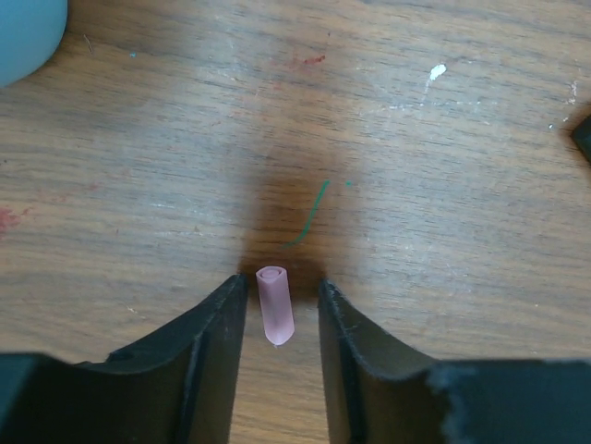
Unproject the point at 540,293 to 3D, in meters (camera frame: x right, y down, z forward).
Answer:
(0.100, 0.029, 0.149)

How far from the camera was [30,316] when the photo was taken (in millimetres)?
160

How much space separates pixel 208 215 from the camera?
0.460ft

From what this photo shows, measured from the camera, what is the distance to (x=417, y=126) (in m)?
0.126

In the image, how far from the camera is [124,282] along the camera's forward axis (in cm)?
15.2

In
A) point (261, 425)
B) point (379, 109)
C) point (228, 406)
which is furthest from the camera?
point (261, 425)

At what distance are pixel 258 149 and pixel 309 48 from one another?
0.125ft

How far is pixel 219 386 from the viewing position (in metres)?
0.091

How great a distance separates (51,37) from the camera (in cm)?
11.2

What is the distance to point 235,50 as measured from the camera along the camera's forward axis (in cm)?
11.9

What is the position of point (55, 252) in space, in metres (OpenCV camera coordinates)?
(-0.102, 0.011, 0.148)

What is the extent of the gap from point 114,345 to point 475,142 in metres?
0.175

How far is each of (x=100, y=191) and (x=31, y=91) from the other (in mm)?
40

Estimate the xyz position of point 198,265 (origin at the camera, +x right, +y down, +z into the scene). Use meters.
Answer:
(-0.043, 0.016, 0.148)

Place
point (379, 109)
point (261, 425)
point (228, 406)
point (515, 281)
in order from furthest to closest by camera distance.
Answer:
1. point (261, 425)
2. point (515, 281)
3. point (379, 109)
4. point (228, 406)

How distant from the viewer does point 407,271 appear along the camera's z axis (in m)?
0.147

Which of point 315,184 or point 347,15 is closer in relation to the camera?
point 347,15

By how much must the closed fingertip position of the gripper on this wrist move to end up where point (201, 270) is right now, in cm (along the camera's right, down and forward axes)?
(-3.3, -0.6, 0.1)

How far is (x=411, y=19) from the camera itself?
11.5cm

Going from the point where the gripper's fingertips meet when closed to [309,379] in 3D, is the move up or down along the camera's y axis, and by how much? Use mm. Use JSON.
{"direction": "down", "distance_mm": 48}

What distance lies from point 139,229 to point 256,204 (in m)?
0.048

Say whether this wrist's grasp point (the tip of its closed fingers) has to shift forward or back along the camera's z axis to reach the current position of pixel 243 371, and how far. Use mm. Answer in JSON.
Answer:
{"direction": "forward", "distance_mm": 20}

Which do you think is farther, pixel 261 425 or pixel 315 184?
pixel 261 425

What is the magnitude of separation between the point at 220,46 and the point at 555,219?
0.455ft

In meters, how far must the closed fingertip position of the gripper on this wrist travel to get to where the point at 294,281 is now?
0.005

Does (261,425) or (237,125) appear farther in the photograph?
(261,425)

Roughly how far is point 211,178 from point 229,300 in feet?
0.156
